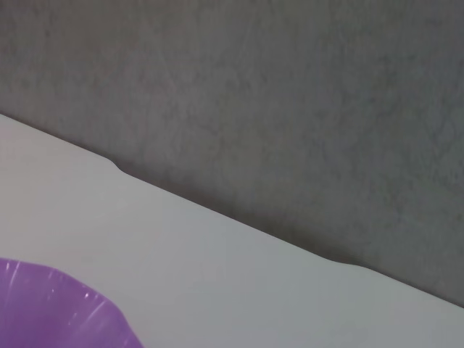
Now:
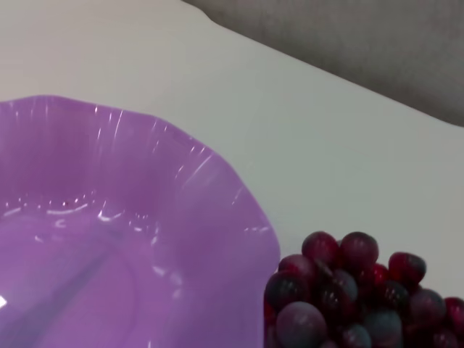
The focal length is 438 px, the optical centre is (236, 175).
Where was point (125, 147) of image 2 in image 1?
[19, 297]
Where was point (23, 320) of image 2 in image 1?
out of view
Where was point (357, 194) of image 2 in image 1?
[249, 330]
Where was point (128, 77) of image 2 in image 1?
[32, 225]
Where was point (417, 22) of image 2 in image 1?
[294, 174]
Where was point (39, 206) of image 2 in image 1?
out of view
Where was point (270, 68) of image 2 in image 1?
[174, 212]
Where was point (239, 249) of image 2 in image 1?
out of view
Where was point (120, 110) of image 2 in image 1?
[17, 261]
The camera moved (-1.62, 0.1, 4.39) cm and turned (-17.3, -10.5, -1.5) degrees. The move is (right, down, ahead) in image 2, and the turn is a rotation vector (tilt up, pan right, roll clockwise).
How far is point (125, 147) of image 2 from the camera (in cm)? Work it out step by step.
Same point in image 1: (19, 297)
Lens distortion: small
With the camera's turn undone = (19, 297) rotated by (17.3, 10.5, 1.5) degrees = (116, 154)
Parallax in x = 116 - 125 = -9 px, too small to triangulate
Estimated depth: about 27.9 cm
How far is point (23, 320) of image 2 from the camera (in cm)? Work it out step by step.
Same point in image 1: out of view, so can't triangulate
Estimated depth: about 21.8 cm
